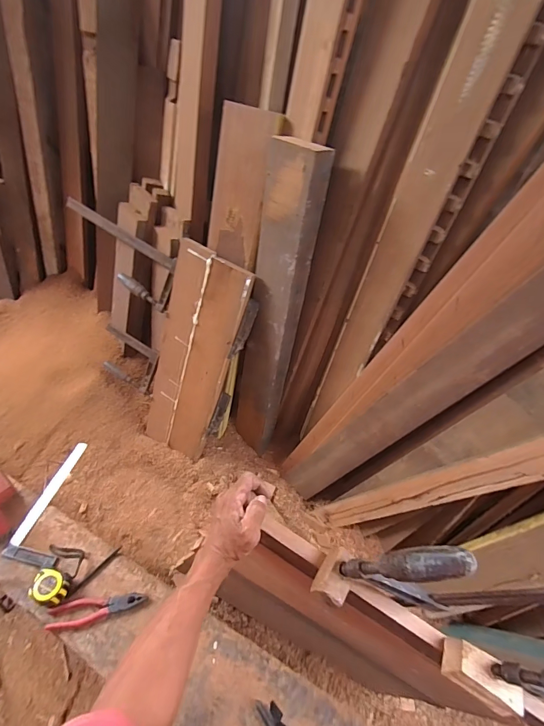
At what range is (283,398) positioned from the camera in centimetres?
116.6

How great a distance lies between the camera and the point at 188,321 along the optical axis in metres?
1.053

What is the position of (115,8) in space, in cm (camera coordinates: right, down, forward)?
(-38.7, -87.7, 91.7)

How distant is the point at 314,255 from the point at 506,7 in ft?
1.611

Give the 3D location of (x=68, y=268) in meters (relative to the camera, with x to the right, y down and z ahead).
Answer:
(-0.855, -0.397, 1.556)

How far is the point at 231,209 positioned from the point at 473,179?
526 millimetres

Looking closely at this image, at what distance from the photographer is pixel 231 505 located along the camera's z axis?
530 millimetres

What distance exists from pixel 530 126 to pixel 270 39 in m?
0.544

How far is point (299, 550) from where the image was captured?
532 millimetres

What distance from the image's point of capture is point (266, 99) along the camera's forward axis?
82.6 centimetres

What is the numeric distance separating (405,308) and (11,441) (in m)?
1.295

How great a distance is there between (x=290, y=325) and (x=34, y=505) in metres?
0.785

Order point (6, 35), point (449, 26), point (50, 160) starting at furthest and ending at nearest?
point (50, 160), point (6, 35), point (449, 26)

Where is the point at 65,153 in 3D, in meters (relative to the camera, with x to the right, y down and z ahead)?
(-0.702, -0.712, 1.263)

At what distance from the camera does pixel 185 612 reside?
0.456m

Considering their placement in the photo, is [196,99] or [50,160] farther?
[50,160]

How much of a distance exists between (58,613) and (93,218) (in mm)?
1022

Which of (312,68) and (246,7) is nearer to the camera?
(312,68)

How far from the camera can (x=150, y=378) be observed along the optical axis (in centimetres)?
123.6

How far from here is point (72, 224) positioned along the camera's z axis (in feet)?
4.739

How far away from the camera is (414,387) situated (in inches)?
33.58

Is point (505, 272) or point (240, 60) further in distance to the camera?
point (240, 60)

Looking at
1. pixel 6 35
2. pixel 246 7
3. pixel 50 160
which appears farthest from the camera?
pixel 50 160
